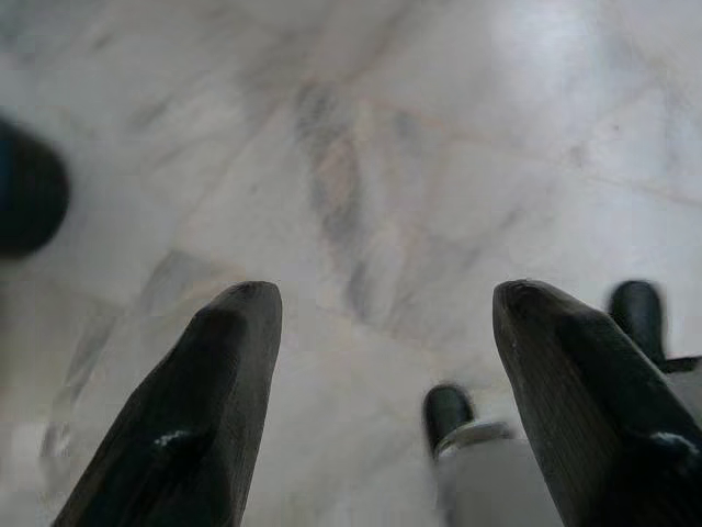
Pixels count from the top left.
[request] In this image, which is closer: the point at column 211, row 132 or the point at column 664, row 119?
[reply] the point at column 664, row 119
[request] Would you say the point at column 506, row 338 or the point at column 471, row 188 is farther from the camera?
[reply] the point at column 471, row 188
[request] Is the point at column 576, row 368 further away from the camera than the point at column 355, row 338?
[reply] no
